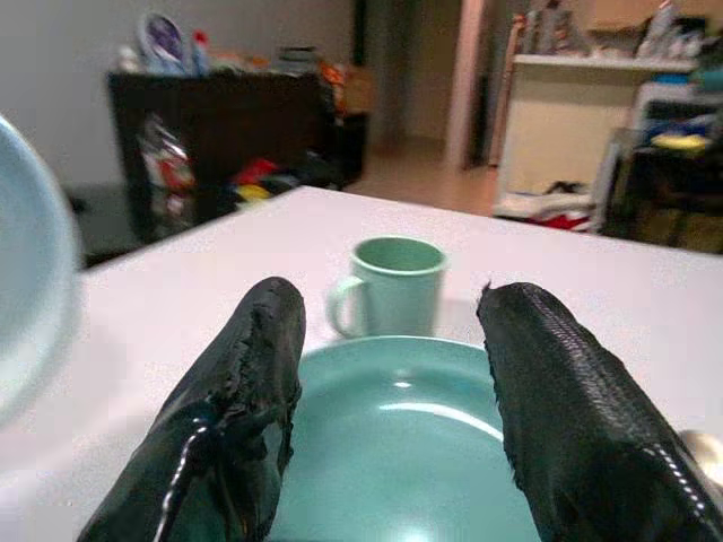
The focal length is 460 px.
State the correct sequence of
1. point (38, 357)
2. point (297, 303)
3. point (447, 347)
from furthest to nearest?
point (447, 347), point (38, 357), point (297, 303)

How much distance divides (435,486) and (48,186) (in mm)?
225

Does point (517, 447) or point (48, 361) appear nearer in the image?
point (517, 447)

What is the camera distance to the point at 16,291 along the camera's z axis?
7.44 inches

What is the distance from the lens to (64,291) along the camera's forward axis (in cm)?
18.1

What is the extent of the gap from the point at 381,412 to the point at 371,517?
0.221 ft

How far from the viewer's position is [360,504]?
0.229m

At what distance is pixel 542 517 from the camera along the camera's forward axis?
0.070 meters

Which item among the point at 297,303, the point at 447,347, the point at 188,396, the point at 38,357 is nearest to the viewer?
the point at 188,396

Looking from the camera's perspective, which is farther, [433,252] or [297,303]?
[433,252]

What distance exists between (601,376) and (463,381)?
238 millimetres

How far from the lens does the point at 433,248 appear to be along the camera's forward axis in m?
0.382

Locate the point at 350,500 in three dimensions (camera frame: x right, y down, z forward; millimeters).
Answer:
(-5, 117, 230)

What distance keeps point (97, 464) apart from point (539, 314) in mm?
277

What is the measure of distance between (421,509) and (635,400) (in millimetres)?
195

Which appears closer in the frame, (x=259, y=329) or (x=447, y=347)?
(x=259, y=329)

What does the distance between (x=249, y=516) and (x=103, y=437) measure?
0.263 metres

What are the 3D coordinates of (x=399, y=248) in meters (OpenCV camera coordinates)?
(0.033, -0.015, 0.399)

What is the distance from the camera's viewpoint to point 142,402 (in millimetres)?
308

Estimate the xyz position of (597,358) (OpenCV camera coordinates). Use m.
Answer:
(0.034, 0.013, 0.066)

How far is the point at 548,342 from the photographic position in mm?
72

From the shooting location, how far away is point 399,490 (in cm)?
23.7

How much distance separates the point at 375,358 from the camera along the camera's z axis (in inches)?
11.99
